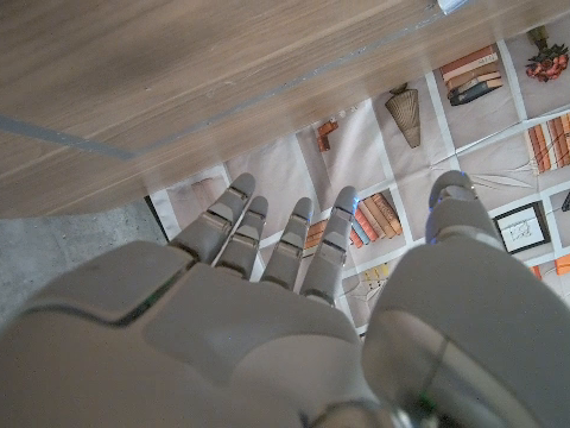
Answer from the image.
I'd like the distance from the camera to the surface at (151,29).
7.2 in
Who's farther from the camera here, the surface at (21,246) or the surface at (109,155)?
The surface at (21,246)
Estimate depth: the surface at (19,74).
7.0 in
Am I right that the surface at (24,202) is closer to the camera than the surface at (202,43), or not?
No
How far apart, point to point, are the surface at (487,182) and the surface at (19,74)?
30.4 in
